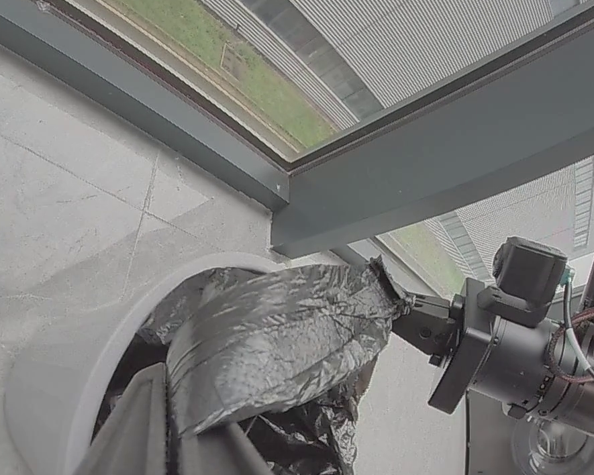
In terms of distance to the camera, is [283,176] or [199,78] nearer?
[199,78]

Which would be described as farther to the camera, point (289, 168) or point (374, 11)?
point (289, 168)

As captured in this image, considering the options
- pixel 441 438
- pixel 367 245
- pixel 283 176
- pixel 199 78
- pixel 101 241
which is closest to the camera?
pixel 101 241

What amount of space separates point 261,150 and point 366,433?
26.51 inches

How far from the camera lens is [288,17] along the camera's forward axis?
425 mm

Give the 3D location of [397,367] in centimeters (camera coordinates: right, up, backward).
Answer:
(29.6, -36.3, -100.9)

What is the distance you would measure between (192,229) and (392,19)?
16.05 inches

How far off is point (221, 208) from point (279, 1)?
322 millimetres

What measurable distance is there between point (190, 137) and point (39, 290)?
299mm

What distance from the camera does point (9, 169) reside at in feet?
0.911

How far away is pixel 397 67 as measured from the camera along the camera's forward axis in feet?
1.652

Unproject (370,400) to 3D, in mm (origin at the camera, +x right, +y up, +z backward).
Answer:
(190, -384, -839)

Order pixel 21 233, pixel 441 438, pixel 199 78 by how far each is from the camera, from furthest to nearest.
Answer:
pixel 441 438 > pixel 199 78 > pixel 21 233

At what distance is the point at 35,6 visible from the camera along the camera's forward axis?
0.289 m

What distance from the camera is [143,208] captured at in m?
0.425

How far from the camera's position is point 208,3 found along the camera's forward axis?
1.277 ft

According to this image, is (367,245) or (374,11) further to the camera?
(367,245)

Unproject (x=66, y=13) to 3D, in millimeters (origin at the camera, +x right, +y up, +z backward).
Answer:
(-281, 296, -324)

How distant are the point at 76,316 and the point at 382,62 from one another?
53.4 cm

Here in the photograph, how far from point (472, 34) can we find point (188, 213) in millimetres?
496

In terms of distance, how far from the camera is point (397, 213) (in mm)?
527

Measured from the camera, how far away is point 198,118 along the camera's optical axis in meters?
0.495

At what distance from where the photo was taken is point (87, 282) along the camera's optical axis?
1.110ft
